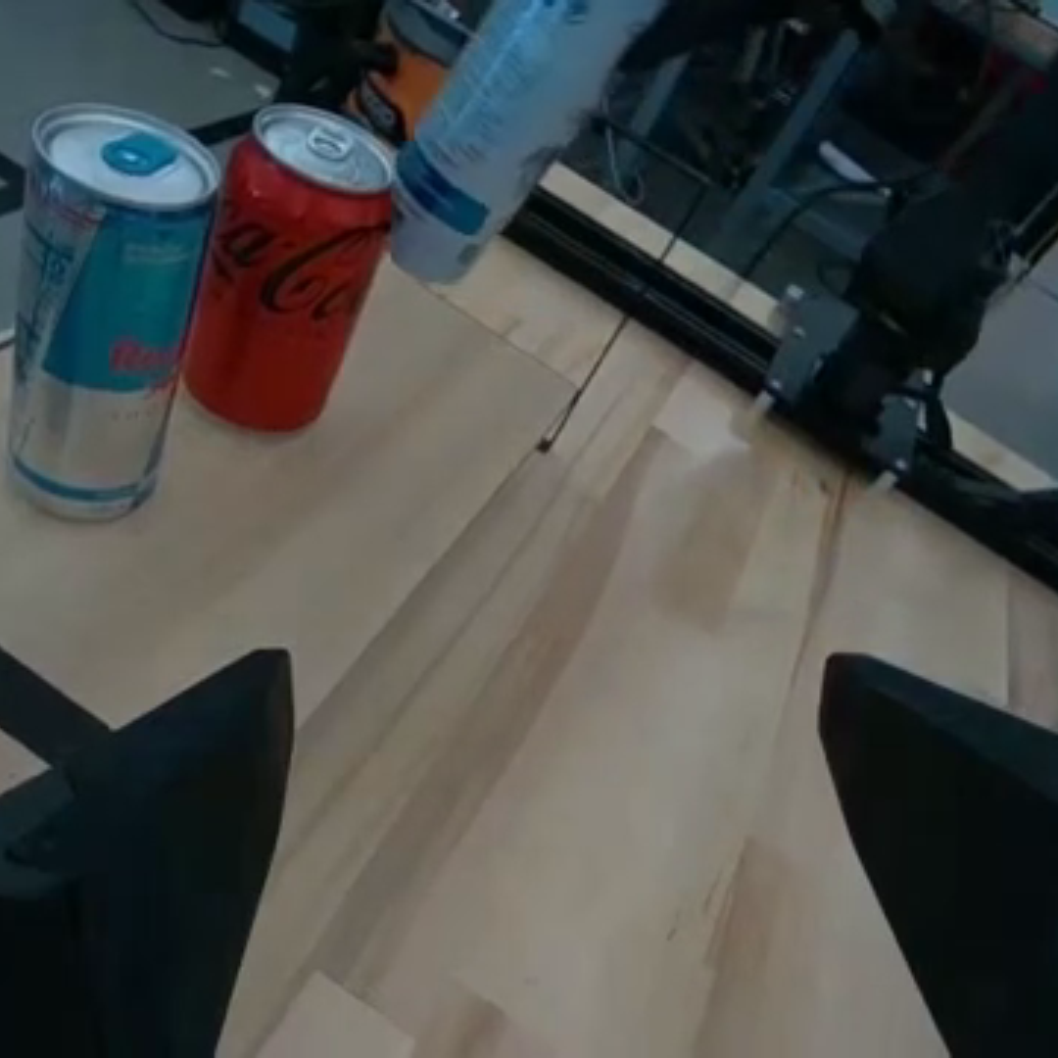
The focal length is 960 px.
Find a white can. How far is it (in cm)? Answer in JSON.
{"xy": [521, 98], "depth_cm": 37.4}
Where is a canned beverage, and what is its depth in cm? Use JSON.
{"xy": [121, 174], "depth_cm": 26.9}
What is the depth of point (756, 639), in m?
0.53
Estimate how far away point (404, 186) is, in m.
0.41
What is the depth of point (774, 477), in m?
0.66
